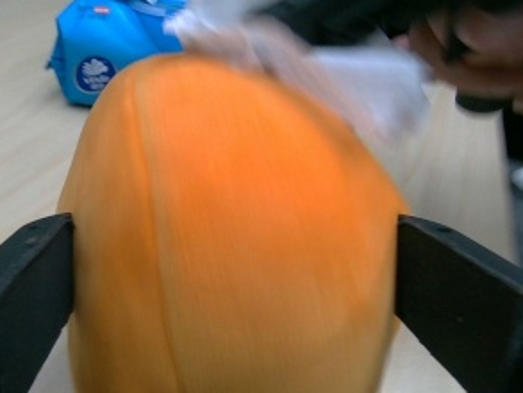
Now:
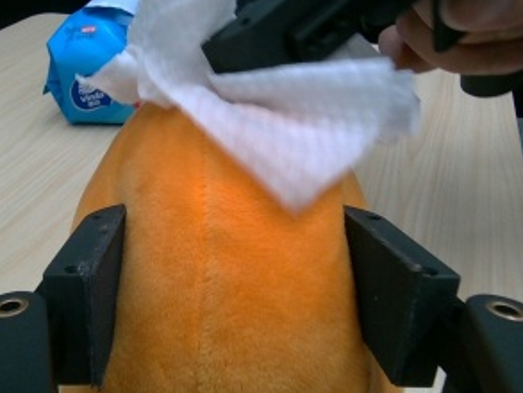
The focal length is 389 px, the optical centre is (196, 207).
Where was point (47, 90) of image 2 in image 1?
[49, 66]
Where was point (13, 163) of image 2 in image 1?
[6, 136]
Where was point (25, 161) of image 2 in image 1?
[19, 136]
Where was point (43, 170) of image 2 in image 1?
[38, 148]
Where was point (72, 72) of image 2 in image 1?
[79, 51]
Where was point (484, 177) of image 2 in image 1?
[471, 208]
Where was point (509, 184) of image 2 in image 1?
[493, 217]
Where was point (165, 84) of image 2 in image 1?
moved
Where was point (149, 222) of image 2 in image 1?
moved
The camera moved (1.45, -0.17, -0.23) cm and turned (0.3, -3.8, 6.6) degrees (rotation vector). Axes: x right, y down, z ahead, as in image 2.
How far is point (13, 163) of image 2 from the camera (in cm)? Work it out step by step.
In image 1: (6, 136)
Lens distortion: small
Without the rotation = (6, 136) rotated by (-0.3, 3.8, -6.6) degrees = (31, 160)
Disparity in x = 31 - 13 = 18 px
Pixels from centre = 31 - 196 = -165 px
Depth = (focal length × move right - pixels from centre × move ahead) / disparity = (389 × 1.45 - (-165) × (-0.23)) / 18 = (564.05 - 37.95) / 18 = 526.1 / 18 = 29.2 cm
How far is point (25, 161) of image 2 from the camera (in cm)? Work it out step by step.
In image 1: (19, 136)
Lens distortion: small
Without the rotation = (19, 136) rotated by (-0.3, 3.8, -6.6) degrees = (43, 159)
Disparity in x = 43 - 25 = 18 px
Pixels from centre = 43 - 196 = -153 px
Depth = (focal length × move right - pixels from centre × move ahead) / disparity = (389 × 1.45 - (-153) × (-0.23)) / 18 = (564.05 - 35.19) / 18 = 528.86 / 18 = 29.4 cm
